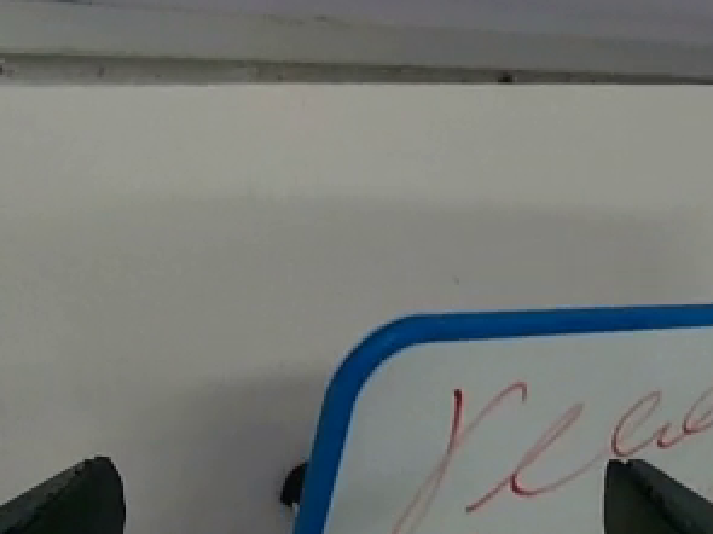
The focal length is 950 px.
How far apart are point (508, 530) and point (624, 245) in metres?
0.268

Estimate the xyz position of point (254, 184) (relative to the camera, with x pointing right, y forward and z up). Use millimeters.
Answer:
(-39, 374, 31)

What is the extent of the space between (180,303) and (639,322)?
16.7 centimetres

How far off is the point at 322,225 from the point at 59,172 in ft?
0.341

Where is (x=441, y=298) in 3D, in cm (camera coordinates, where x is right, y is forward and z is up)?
(3.7, 41.1, -1.4)

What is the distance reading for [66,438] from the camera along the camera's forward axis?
0.308 metres

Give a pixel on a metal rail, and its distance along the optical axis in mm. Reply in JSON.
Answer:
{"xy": [230, 32], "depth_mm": 406}

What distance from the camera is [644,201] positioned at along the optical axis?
1.667 ft

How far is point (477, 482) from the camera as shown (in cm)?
23.7

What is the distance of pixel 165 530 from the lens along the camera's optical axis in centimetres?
31.6

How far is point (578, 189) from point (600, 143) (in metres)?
0.035

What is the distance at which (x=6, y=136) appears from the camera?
32.6 cm

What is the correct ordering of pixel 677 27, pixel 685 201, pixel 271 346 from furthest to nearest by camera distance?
pixel 677 27, pixel 685 201, pixel 271 346

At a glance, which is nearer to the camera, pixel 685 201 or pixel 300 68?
pixel 300 68

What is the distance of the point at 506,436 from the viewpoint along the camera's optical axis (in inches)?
9.30

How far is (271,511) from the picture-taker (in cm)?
33.9

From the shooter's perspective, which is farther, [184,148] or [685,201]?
[685,201]

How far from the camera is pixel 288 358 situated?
14.20 inches
